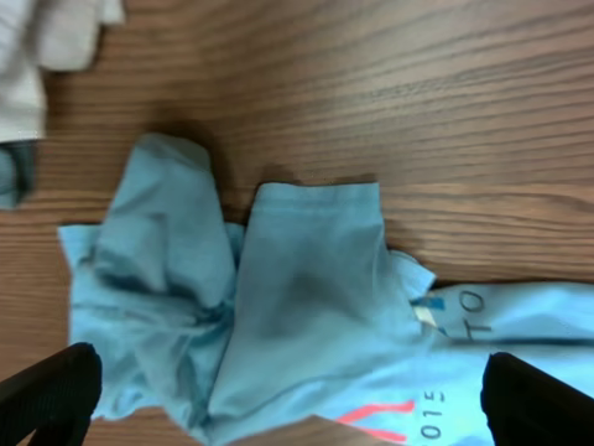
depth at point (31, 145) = 9.2 inches.
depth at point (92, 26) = 7.7 inches.
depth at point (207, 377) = 9.4 inches.
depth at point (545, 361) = 8.6 inches.
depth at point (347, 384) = 8.8 inches.
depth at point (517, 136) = 8.6 inches.
